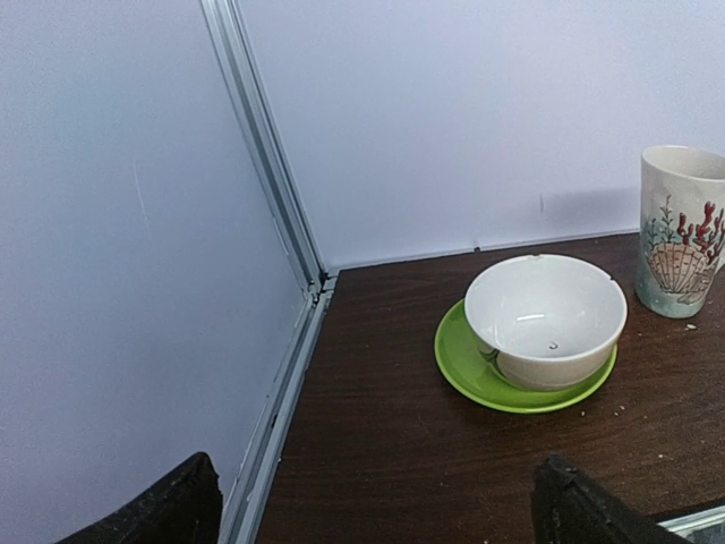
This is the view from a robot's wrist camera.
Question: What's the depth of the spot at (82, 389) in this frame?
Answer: About 17.2 cm.

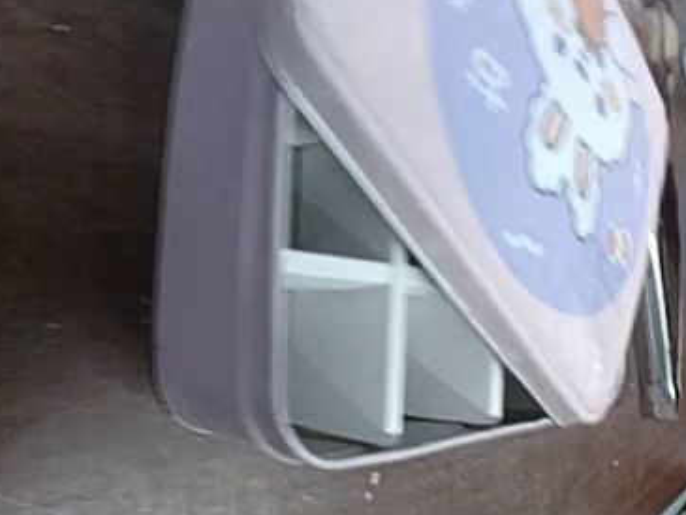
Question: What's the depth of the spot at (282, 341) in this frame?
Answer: About 13.4 cm.

